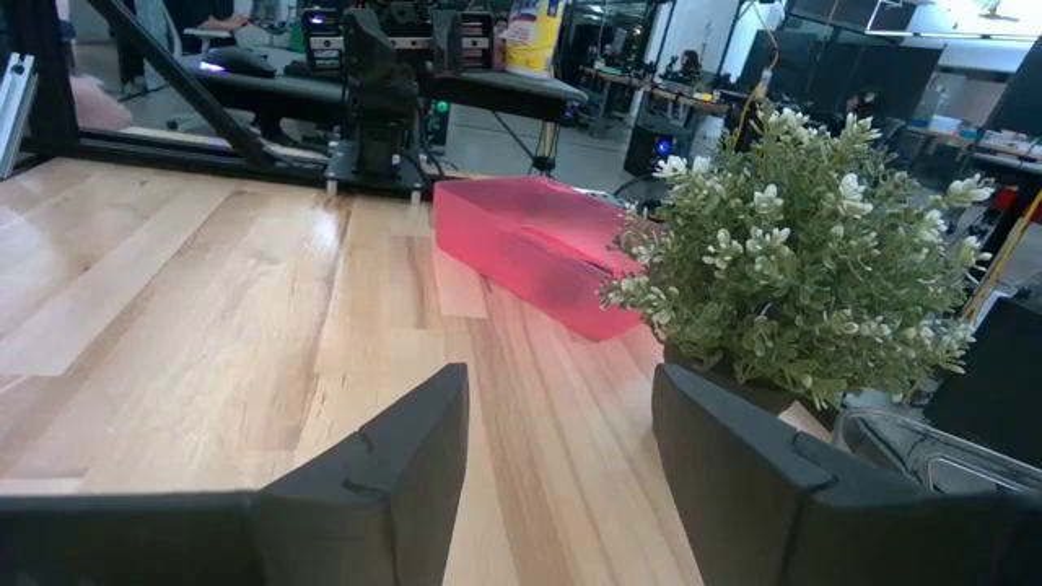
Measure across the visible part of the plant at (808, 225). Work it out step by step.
Actual span ≈ 12.6 cm
Endpoints: (770, 379), (831, 138)
Span in pixels = sqrt((831 - 770)^2 + (379 - 138)^2) = 249 px
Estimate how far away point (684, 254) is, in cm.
27.0
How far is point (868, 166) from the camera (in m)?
0.253
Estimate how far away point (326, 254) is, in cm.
52.1
